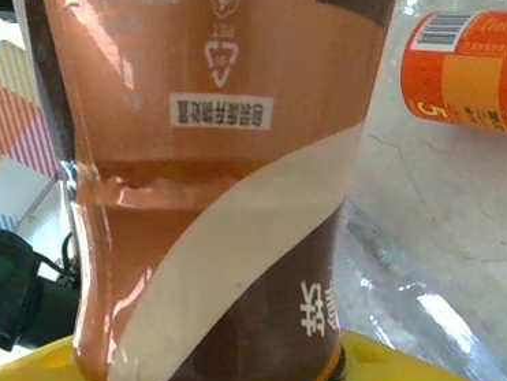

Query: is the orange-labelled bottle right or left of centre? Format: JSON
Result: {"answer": "right"}
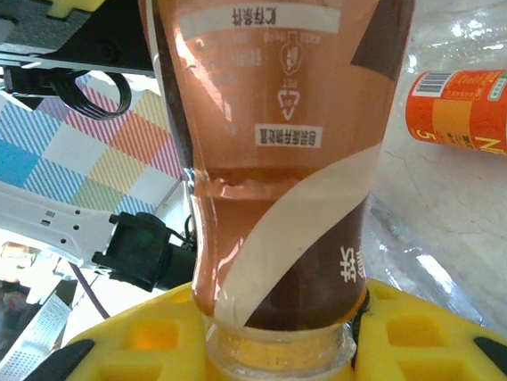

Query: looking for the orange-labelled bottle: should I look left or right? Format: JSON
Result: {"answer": "right"}
